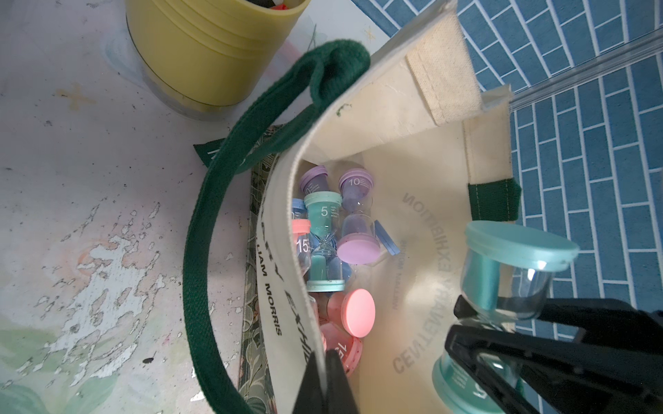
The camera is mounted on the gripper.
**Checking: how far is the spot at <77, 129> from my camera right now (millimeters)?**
201 mm

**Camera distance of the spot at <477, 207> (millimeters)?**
207 mm

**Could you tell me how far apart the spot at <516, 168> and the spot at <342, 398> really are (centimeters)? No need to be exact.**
84 cm

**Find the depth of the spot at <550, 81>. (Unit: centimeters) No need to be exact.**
63 cm

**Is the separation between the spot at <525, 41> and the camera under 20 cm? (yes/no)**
no

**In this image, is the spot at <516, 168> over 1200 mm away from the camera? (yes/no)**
no

